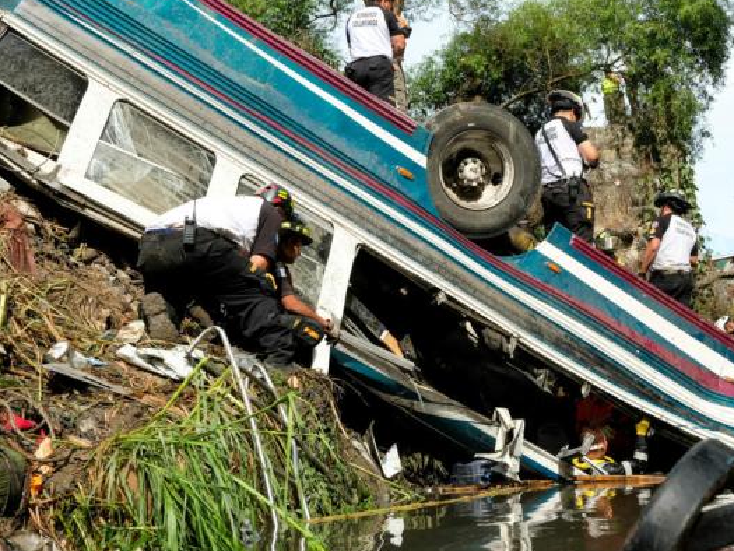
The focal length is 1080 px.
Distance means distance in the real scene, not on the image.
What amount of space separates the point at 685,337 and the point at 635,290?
0.53 meters

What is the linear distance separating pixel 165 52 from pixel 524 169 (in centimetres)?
232

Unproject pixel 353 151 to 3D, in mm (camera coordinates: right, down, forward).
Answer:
(-83, -737, 6428)

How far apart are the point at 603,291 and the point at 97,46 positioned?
3.46 metres

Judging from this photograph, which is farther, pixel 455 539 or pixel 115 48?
pixel 115 48

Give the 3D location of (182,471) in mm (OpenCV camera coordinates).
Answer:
(-748, 797, 4395)

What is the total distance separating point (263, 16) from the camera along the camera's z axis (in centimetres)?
1486

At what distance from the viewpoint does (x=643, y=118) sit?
54.9 feet

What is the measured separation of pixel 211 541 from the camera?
13.6 feet

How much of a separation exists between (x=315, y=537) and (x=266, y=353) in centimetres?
184

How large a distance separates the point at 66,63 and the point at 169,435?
265 cm

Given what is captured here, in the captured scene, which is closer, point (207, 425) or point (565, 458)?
point (207, 425)

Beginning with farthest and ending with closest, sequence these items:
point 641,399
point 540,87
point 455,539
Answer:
point 540,87 > point 641,399 > point 455,539

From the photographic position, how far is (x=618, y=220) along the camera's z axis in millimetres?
16686

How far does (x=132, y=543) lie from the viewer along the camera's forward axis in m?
4.15

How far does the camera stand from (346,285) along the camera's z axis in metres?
6.37

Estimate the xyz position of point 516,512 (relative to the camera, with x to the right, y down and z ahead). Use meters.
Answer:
(0.76, 1.21, 5.49)

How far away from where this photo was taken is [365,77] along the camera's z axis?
307 inches

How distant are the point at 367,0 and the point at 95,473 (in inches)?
201

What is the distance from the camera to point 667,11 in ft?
54.6

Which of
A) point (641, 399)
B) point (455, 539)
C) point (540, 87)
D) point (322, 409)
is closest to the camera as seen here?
point (455, 539)

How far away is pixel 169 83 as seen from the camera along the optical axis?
6328 mm

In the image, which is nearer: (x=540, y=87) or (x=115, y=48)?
(x=115, y=48)
